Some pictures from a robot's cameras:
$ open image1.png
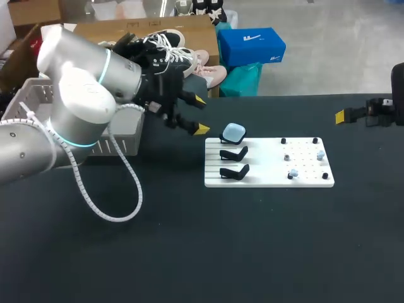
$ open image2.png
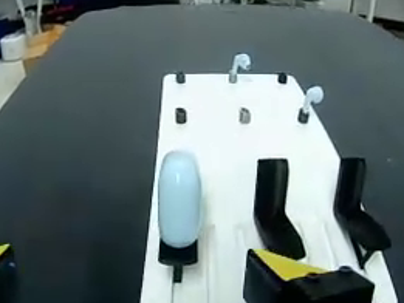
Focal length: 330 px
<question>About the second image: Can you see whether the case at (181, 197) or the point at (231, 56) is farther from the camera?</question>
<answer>the point at (231, 56)</answer>
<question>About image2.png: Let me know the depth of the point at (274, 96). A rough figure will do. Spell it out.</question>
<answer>thirty-five centimetres</answer>
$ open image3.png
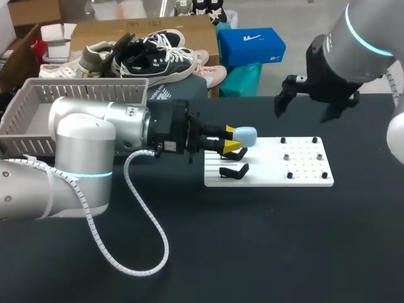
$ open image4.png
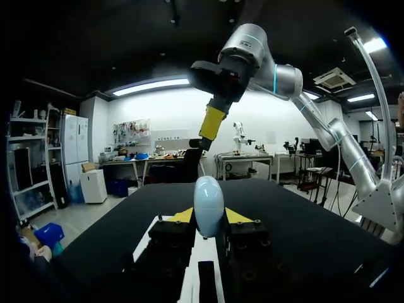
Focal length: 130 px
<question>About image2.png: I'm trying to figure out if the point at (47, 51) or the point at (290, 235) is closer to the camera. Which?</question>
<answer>the point at (290, 235)</answer>
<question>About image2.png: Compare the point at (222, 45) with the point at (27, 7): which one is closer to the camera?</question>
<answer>the point at (222, 45)</answer>
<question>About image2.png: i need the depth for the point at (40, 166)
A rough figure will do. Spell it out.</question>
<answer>twenty-six centimetres</answer>
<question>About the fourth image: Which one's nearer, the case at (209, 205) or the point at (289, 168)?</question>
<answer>the case at (209, 205)</answer>
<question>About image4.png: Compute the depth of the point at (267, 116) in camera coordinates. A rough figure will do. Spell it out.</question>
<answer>three hundred ten centimetres</answer>
